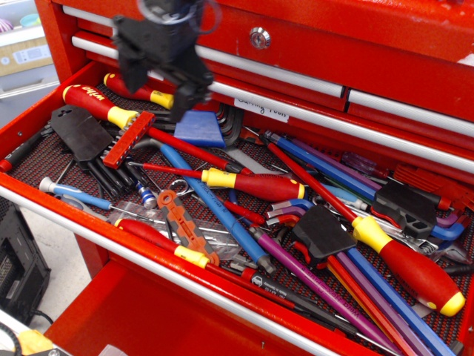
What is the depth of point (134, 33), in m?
0.370
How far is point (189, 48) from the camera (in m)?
0.374
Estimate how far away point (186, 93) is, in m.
0.371
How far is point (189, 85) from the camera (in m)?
0.373
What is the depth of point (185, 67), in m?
0.363
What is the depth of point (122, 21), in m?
0.373
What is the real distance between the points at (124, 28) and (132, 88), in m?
0.062
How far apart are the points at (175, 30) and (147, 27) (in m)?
0.025
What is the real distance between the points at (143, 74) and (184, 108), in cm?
6.6
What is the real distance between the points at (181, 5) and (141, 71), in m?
0.111
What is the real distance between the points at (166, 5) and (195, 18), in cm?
4.2
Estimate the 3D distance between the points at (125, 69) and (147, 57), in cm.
2.3
